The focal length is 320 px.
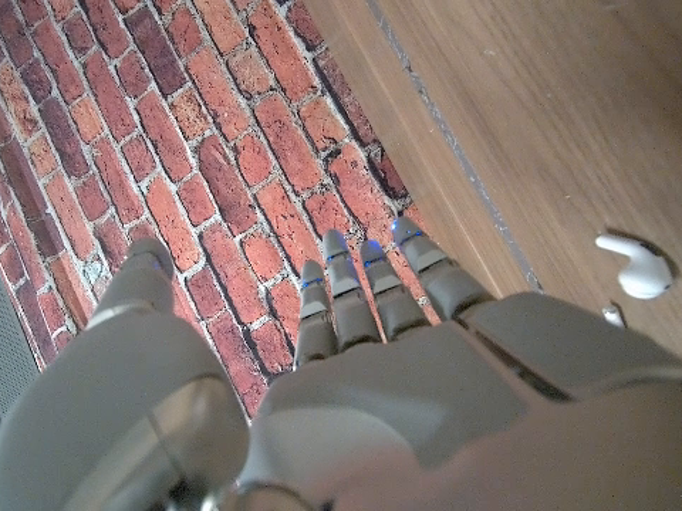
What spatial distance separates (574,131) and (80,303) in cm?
80.8

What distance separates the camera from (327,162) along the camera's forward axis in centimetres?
56.0

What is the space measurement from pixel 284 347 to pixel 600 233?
47.3 centimetres

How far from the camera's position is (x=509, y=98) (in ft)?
0.61

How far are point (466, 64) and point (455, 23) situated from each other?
2.2 cm

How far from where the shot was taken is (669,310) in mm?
162

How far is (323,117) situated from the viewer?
1.846ft

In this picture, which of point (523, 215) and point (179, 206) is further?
point (179, 206)

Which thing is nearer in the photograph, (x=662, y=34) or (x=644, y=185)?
(x=662, y=34)

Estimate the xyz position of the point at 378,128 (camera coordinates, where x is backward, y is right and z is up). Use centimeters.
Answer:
(-50.9, 5.5, 18.1)

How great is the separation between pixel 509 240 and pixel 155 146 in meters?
0.62

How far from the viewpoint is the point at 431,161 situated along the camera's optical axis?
0.36 m

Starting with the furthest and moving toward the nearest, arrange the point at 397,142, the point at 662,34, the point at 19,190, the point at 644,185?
the point at 19,190, the point at 397,142, the point at 644,185, the point at 662,34

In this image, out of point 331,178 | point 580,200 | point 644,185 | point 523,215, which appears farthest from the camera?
point 331,178

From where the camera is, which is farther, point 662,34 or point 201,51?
point 201,51

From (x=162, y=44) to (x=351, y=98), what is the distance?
1.295ft

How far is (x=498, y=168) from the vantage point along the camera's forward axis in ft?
0.78

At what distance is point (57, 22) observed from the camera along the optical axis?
0.62m

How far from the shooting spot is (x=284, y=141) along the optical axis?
22.34 inches

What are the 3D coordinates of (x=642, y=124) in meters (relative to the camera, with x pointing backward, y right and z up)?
(-0.129, 0.105, 0.042)

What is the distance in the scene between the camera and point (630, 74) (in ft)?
0.41

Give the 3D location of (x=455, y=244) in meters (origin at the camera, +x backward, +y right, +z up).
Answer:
(-0.435, 0.144, 0.012)

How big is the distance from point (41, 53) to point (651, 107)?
980mm
